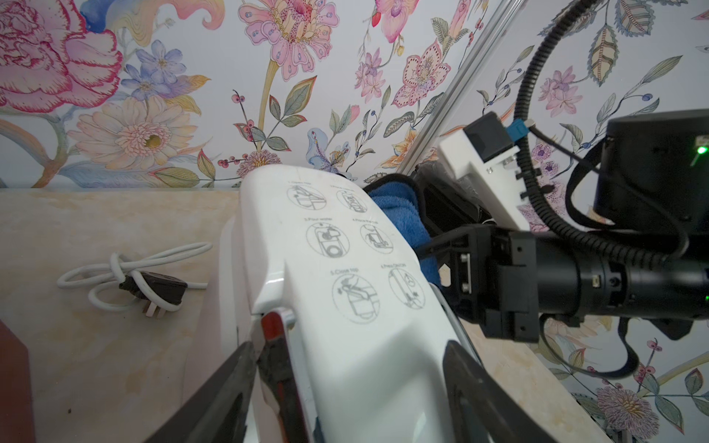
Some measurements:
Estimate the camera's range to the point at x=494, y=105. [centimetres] 63.4
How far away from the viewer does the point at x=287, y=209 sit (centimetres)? 12.7
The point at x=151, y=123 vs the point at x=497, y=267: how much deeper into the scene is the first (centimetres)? 20.3
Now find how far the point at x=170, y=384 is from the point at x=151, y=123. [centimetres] 31.8
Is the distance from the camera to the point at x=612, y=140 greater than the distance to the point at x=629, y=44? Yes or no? no
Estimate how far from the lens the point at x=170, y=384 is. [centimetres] 24.0
